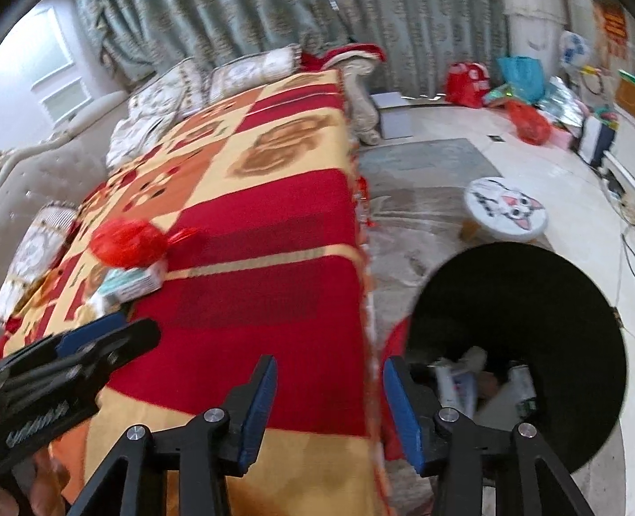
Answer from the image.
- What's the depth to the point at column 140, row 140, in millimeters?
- 1318mm
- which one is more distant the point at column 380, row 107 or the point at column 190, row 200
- the point at column 380, row 107
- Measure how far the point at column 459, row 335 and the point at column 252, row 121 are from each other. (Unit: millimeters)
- 584mm
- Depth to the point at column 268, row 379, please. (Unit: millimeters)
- 100mm
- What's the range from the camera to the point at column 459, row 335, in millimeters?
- 273mm
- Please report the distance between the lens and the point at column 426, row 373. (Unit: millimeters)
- 294mm
